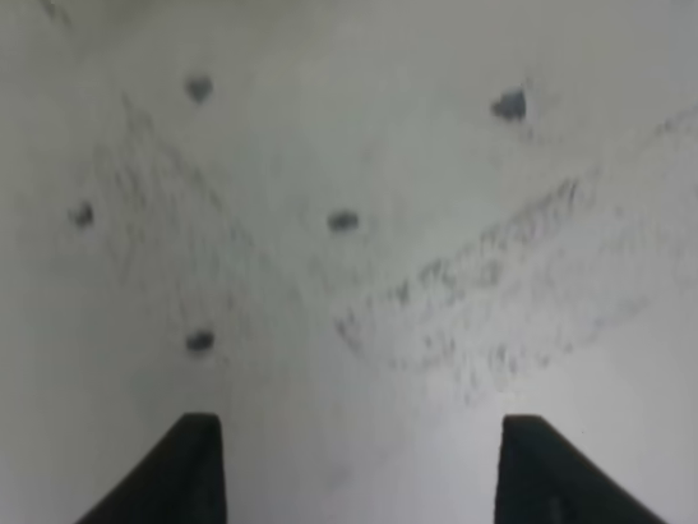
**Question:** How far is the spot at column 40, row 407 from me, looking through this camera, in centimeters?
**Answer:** Maybe 28.8 cm.

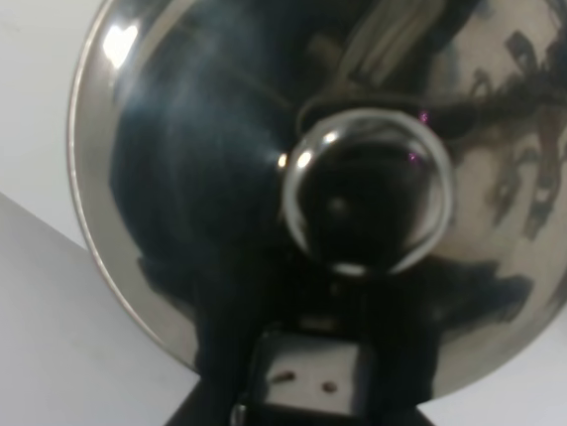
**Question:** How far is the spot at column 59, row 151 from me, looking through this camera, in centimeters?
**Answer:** Maybe 32.4 cm.

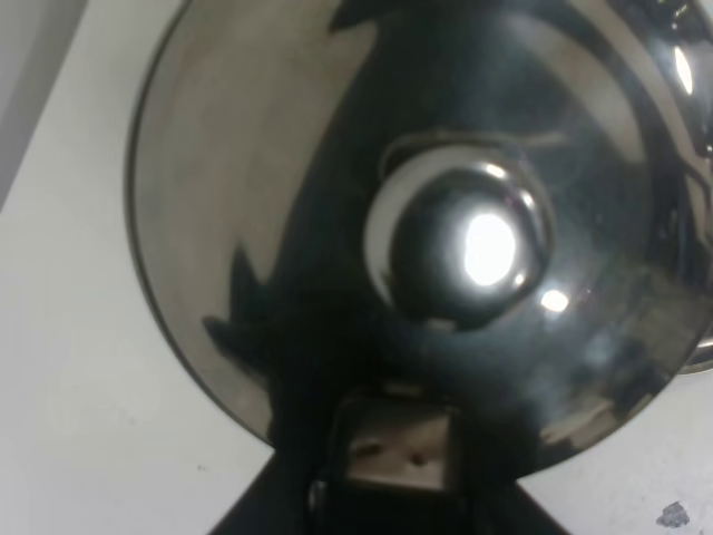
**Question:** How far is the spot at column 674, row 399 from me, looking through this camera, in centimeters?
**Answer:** Maybe 27.6 cm.

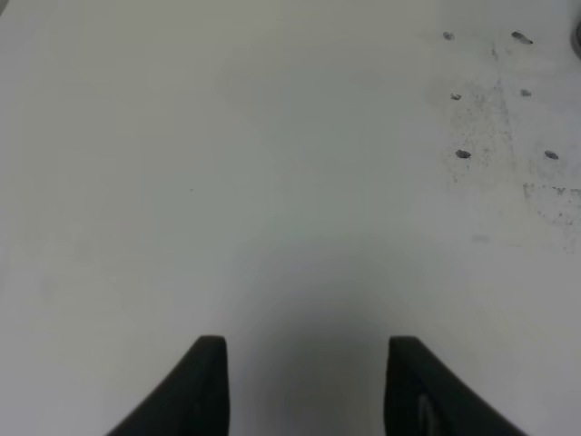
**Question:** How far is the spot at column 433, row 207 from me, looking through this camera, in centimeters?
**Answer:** Maybe 40.5 cm.

